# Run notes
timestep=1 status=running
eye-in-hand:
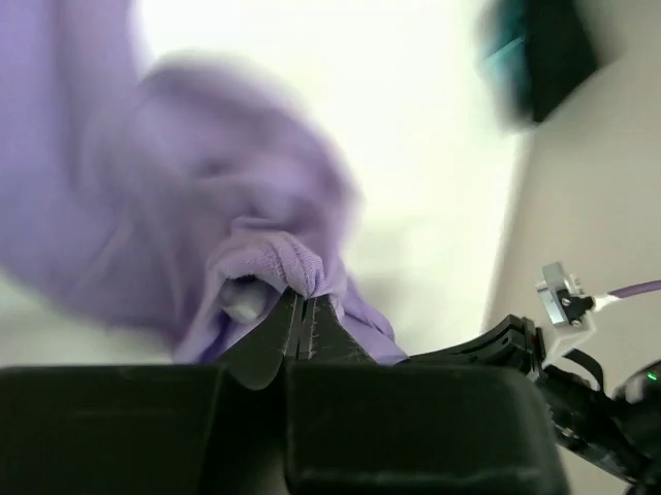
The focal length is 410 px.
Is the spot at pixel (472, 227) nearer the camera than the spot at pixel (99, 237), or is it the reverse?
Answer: The spot at pixel (99, 237).
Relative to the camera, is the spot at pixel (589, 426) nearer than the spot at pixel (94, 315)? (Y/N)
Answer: N.
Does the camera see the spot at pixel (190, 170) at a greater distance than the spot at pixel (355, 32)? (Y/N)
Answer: N.
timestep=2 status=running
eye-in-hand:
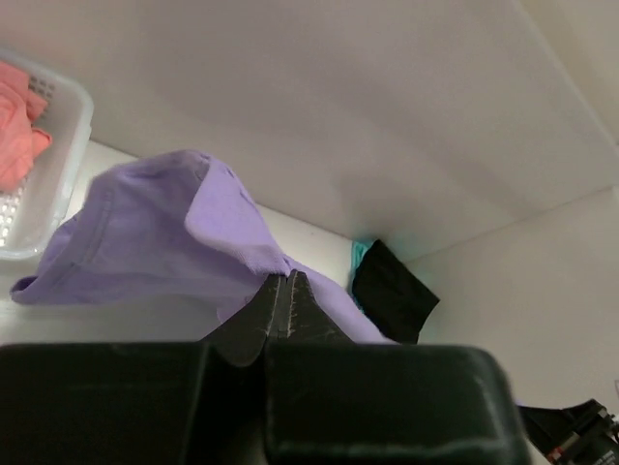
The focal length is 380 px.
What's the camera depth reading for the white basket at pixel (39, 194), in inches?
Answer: 20.8in.
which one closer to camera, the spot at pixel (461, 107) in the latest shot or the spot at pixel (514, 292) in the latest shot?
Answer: The spot at pixel (461, 107) in the latest shot.
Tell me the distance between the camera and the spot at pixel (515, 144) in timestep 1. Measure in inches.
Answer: 28.0in.
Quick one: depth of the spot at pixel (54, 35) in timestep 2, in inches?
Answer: 18.9in.
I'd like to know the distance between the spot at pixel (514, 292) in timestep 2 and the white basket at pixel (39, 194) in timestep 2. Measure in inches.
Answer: 36.9in.
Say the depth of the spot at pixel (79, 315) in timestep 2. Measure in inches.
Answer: 20.2in.
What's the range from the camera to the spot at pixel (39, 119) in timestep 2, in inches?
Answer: 21.9in.
